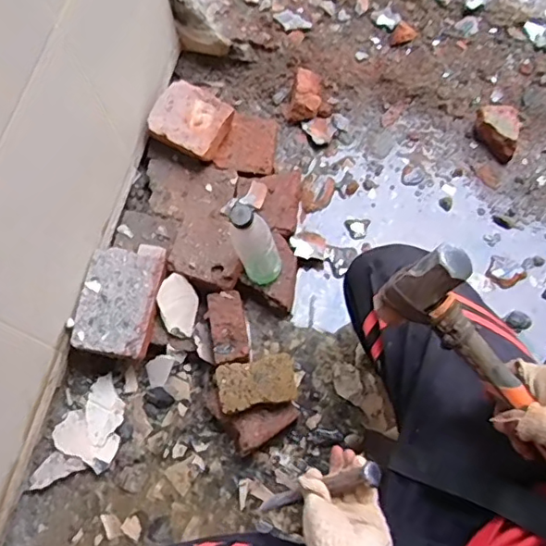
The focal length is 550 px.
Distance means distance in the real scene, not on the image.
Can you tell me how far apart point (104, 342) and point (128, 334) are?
0.036 m

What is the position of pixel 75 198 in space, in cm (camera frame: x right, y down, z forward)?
(-27.5, -10.4, 76.0)

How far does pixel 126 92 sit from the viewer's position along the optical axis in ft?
3.214

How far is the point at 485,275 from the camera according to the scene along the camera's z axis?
2.894ft

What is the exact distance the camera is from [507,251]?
890mm

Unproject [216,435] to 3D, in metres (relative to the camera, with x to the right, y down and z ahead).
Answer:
(-0.085, 0.244, 0.821)

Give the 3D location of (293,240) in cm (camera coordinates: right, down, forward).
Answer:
(3.5, -5.5, 91.0)

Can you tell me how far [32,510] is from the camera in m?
0.790

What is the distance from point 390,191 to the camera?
94.1 cm

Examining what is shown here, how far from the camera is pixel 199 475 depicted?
2.637 feet

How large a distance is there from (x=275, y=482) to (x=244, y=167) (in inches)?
19.82

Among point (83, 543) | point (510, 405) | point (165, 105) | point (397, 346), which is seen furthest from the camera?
point (165, 105)

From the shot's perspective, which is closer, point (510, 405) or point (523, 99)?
point (510, 405)

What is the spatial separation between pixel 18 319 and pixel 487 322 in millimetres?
557

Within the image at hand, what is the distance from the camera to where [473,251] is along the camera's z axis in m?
0.896

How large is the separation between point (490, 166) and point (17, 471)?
87.6 centimetres

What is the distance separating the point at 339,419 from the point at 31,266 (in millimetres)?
480

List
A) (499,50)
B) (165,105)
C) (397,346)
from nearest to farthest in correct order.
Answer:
(397,346), (165,105), (499,50)

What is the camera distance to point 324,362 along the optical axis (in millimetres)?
853

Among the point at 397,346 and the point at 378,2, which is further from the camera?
the point at 378,2

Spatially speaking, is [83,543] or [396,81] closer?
[83,543]

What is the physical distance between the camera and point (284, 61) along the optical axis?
39.76 inches

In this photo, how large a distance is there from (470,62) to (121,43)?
614mm
